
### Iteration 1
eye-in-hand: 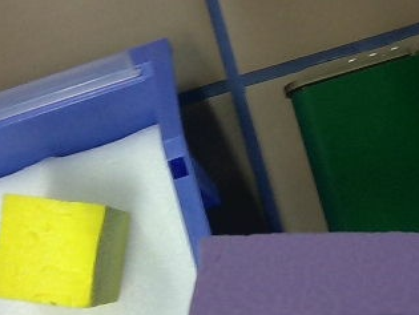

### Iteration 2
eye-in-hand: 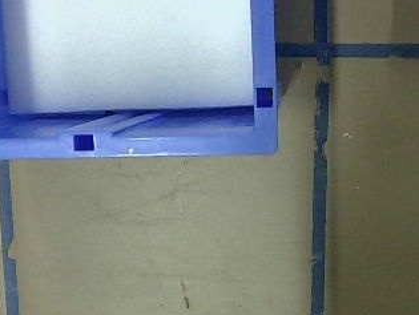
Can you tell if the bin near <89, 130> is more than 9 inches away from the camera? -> yep
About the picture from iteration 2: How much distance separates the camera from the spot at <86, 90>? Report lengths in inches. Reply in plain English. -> That's 17.4 inches.
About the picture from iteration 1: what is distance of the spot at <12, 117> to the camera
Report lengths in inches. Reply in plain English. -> Approximately 16.4 inches.
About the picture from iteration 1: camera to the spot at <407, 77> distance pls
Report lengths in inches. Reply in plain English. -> Somewhere near 15.1 inches.
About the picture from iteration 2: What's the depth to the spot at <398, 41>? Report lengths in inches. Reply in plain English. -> The spot at <398, 41> sits about 17.2 inches away.
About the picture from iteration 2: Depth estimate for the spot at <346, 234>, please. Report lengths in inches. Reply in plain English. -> Around 18.1 inches.
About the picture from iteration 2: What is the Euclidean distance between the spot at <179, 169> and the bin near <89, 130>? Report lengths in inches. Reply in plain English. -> Estimated: 5.7 inches.
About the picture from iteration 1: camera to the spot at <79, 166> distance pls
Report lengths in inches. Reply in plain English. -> It's about 17.4 inches away.
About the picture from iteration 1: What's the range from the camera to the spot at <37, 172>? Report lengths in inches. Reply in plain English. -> Depth: 17.6 inches.
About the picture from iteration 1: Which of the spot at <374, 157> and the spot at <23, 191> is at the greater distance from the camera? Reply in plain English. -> It's the spot at <23, 191>.
